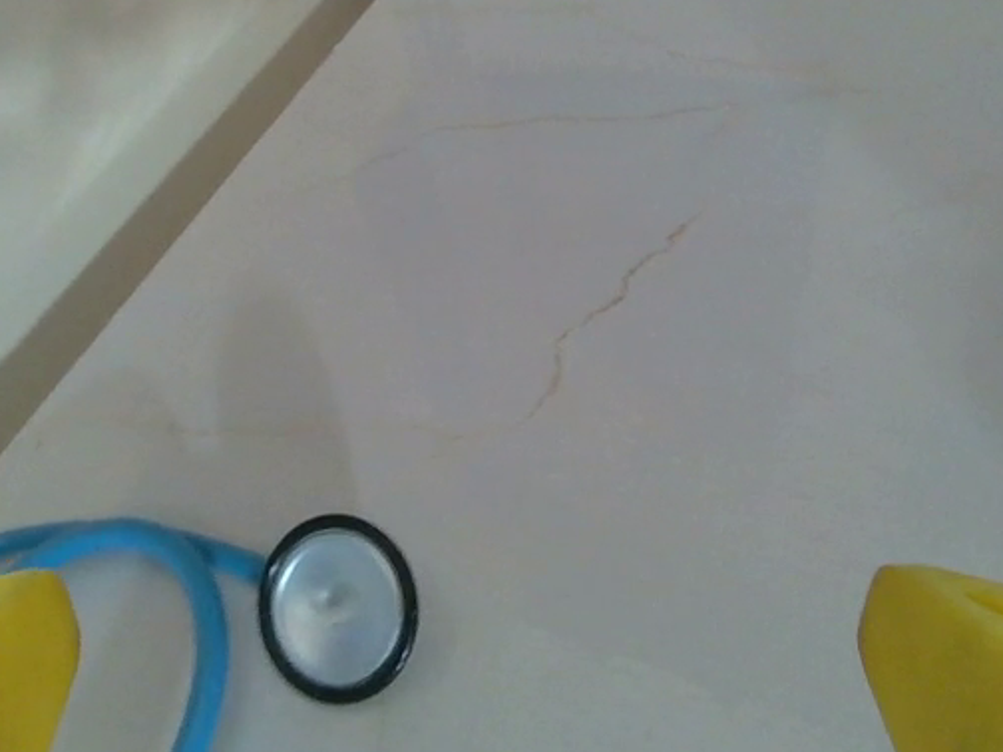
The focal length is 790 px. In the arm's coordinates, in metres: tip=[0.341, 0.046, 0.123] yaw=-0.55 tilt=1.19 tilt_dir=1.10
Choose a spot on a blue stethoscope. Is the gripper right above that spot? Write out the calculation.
Blue stethoscope: at (337, 607)
Going straight down, the gripper lands: below the image
Error right in the image ≈ -0.052 m
Error up in the image ≈ 0.043 m
Image right, in the arm's axes = (cos(yaw), sin(yaw)) = (cos(-0.55), sin(-0.55)) = (0.853, -0.523)
Image up, in the arm's axes = (-sin(yaw), cos(yaw)) = (0.523, 0.853)
Move = error right × image right + error up × image up = -0.052 × (0.853, -0.523) + 0.043 × (0.523, 0.853) = (-0.022, 0.064) m
Target = tip + move = (0.341, 0.046) + (-0.022, 0.064) = (0.319, 0.110) m
Distance to move = √((-0.022)² + 0.064²) = 0.068 m
Lined up (within 0.02 m)? 0.068 ≥ 0.02, so no
